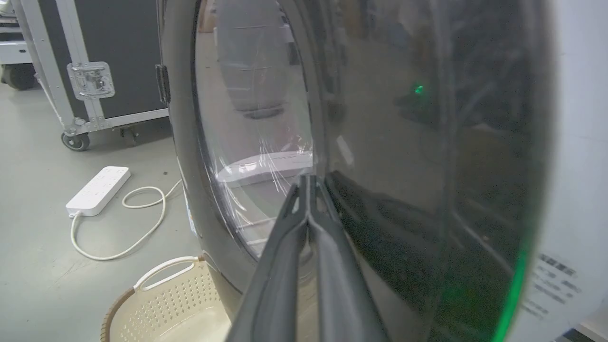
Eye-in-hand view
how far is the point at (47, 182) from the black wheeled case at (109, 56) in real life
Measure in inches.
20.3

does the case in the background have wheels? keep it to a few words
yes, it does

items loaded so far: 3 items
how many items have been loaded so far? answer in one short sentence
3 items have been loaded so far.

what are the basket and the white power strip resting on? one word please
floor

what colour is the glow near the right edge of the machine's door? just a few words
bright green

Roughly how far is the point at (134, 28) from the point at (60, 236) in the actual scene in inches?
29.5

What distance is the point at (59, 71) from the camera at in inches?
28.7

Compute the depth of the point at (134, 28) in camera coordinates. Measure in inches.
32.8

